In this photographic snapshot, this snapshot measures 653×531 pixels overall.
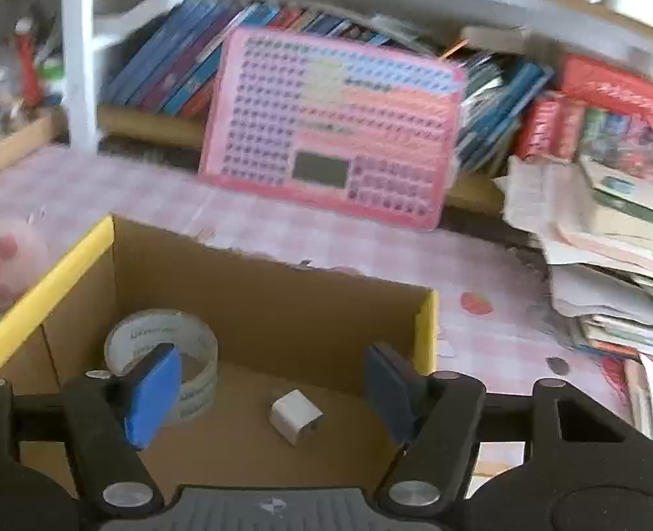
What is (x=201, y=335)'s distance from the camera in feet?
1.183

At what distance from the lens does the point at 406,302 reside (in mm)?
321

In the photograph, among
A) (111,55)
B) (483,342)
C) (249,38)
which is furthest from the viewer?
(111,55)

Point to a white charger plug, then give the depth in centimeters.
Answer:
[296, 416], 32.5 centimeters

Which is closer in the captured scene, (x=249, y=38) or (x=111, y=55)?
(x=249, y=38)

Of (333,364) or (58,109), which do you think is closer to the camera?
(333,364)

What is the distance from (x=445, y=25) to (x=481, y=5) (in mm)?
69

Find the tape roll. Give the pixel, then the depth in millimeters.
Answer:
(201, 394), 327 millimeters

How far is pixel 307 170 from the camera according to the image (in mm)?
607

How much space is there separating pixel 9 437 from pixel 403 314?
28.4 centimetres

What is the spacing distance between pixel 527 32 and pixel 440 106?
222 millimetres

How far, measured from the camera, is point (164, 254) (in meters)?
0.335

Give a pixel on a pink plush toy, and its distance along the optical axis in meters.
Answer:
(6, 259), 0.353 meters

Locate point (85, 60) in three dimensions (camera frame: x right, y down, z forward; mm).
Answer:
(-337, -290, 587)

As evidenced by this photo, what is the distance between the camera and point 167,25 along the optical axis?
2.056 ft

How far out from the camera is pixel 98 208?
542 millimetres

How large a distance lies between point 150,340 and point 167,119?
1.444 feet

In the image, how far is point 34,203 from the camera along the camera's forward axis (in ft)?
1.730

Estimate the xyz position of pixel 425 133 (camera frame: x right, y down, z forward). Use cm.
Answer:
(12.6, -16.2, 58.5)

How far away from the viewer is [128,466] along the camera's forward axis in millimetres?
60
